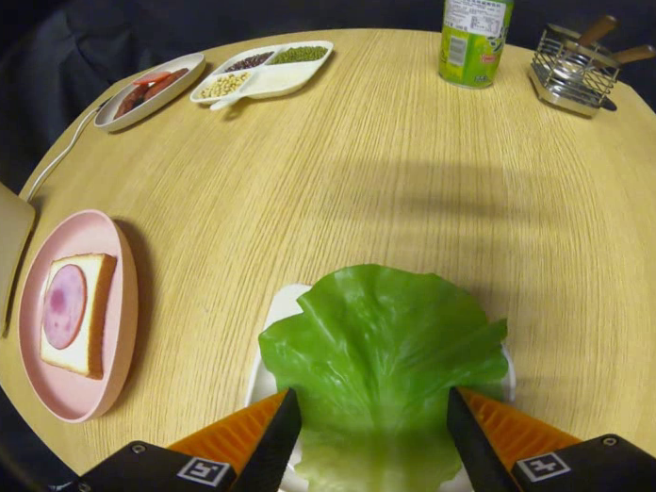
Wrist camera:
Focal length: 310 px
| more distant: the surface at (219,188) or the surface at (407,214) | surface at (219,188) |
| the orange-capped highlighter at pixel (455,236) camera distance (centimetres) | Not in view. |
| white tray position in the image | (274,307) |
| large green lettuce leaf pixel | (379,371) |
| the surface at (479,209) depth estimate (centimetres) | 19.8 |
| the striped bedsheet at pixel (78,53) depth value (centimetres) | No striped bedsheet in this image. |
